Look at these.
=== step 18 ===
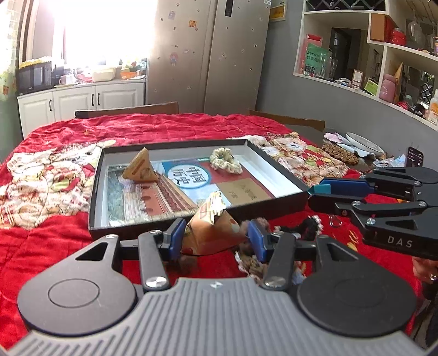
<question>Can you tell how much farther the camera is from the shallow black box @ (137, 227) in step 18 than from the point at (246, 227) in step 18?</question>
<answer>about 0.062 meters</answer>
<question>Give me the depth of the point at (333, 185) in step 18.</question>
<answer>about 0.185 meters</answer>
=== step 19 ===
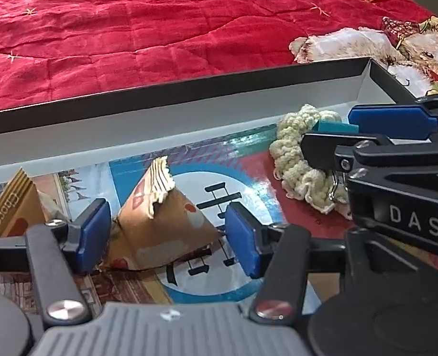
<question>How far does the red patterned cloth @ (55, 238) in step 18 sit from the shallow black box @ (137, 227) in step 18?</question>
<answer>about 0.130 meters</answer>
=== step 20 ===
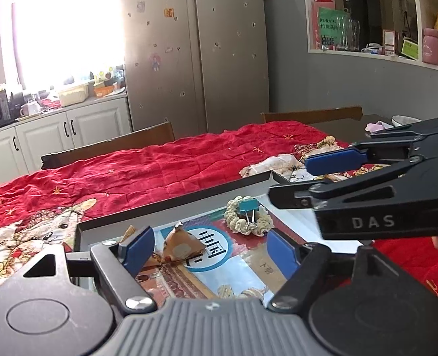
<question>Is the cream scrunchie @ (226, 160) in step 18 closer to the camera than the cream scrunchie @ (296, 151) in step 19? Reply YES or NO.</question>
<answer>NO</answer>
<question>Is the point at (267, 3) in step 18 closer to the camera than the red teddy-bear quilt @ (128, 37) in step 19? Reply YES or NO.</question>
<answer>NO</answer>
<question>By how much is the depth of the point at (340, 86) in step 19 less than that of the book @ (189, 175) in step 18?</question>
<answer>0.112 meters</answer>
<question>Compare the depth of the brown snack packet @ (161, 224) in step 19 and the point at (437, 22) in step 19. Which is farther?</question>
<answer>the point at (437, 22) in step 19</answer>
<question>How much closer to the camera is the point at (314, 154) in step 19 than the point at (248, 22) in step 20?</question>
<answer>1.176 meters</answer>
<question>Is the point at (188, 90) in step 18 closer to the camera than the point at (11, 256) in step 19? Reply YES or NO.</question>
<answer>NO</answer>
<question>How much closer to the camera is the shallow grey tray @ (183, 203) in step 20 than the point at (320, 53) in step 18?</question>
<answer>0.707 meters</answer>
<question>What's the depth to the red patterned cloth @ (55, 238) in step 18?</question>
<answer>about 0.194 meters</answer>
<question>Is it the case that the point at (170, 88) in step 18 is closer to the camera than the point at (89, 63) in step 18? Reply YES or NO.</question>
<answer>YES</answer>
